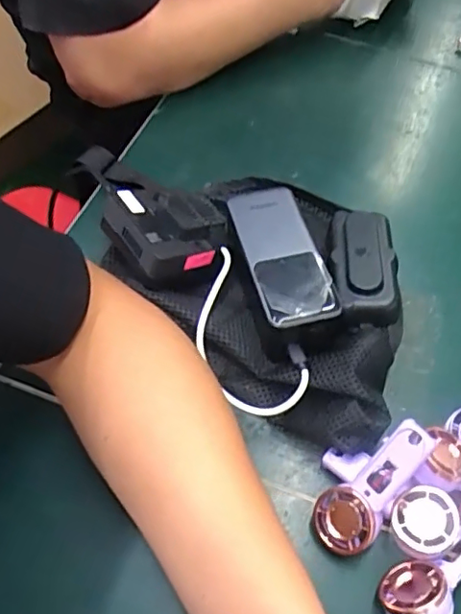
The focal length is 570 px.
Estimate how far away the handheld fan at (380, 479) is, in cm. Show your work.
Opposite edges: (412, 419), (326, 549)
Actual span ≈ 9.7 cm
Apparent span = √((412 - 326)² + (549 - 419)²) = 156 px
Depth = focal length · actual span / apparent span = 570 · 9.7 / 156 = 35.4 cm
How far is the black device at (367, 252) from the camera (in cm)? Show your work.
Opposite edges: (362, 211), (362, 298)
Actual span ≈ 6.8 cm
Apparent span = 298 - 211 = 87 px
Depth = focal length · actual span / apparent span = 570 · 6.8 / 87 = 44.6 cm
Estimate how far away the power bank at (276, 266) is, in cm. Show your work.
Opposite edges: (260, 190), (307, 324)
Actual span ≈ 10.4 cm
Apparent span = √((307 - 260)² + (324 - 190)²) = 142 px
Depth = focal length · actual span / apparent span = 570 · 10.4 / 142 = 41.7 cm
